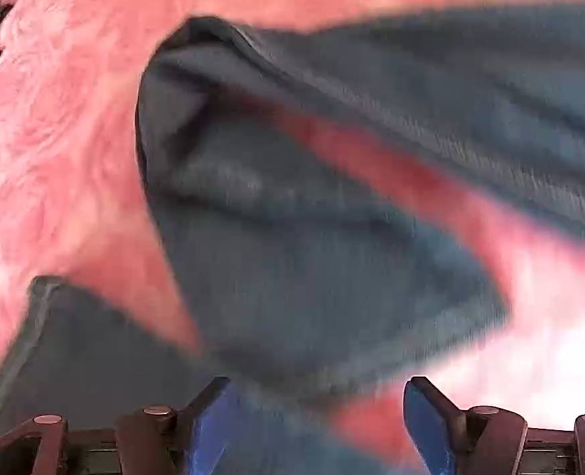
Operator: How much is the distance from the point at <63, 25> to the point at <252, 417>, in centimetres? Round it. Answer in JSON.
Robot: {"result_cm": 40}
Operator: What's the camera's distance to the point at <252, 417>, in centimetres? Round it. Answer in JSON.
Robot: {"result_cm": 23}
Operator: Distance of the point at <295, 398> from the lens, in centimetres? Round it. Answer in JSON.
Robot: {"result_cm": 23}
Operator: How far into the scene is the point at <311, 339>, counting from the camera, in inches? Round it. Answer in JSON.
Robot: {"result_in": 9}
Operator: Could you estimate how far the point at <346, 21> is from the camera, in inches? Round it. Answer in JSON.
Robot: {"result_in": 12}
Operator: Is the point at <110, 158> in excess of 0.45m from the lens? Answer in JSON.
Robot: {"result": false}
